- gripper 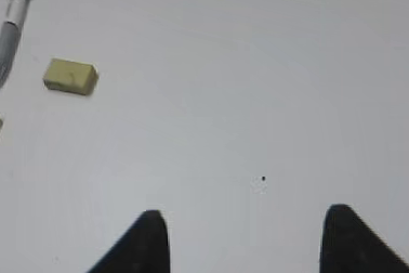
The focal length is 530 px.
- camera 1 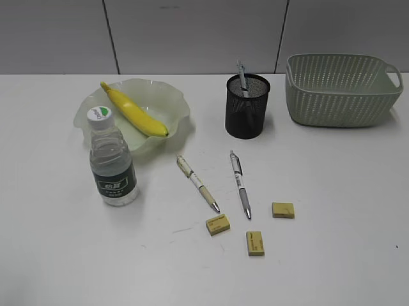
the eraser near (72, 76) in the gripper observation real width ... 0.02m
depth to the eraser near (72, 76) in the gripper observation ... 0.38m
